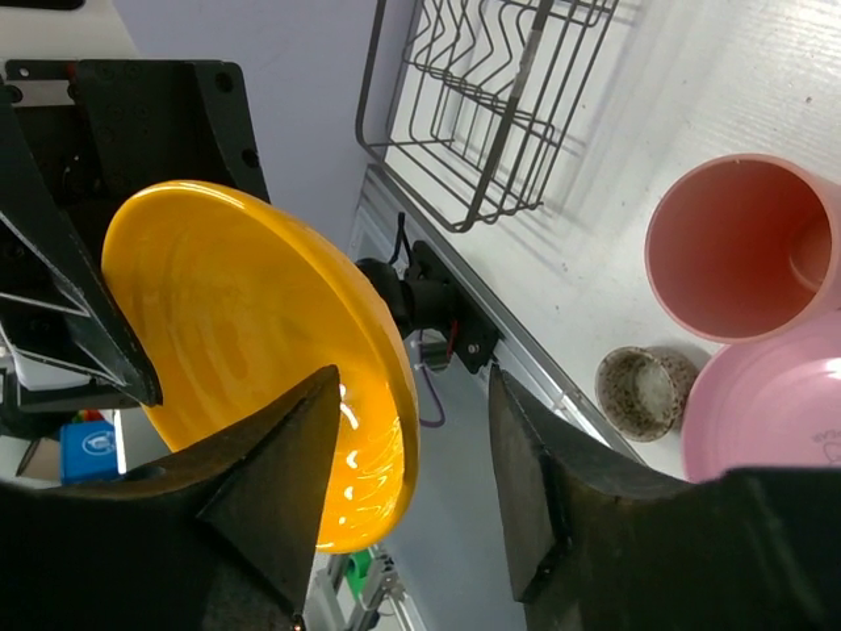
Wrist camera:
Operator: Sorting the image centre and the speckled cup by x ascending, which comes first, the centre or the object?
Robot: the centre
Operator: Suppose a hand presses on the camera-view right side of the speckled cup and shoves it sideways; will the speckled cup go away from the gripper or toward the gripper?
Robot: toward the gripper
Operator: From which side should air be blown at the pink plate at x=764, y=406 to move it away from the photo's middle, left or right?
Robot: left
